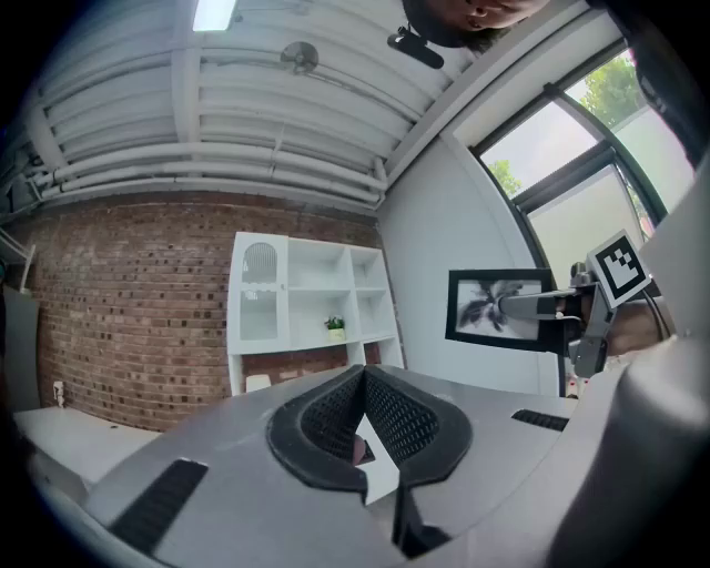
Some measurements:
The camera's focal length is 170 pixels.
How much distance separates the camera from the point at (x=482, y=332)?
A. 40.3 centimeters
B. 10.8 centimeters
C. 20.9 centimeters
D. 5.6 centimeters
C. 20.9 centimeters
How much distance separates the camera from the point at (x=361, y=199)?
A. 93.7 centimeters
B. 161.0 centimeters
B. 161.0 centimeters
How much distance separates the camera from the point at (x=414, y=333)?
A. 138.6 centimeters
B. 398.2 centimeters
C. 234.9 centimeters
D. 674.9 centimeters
A. 138.6 centimeters
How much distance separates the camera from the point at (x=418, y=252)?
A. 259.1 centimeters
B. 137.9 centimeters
B. 137.9 centimeters
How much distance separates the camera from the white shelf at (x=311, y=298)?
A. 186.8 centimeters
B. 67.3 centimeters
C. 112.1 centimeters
C. 112.1 centimeters
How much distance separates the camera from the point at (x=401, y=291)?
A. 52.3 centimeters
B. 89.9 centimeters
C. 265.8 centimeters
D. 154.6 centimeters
D. 154.6 centimeters
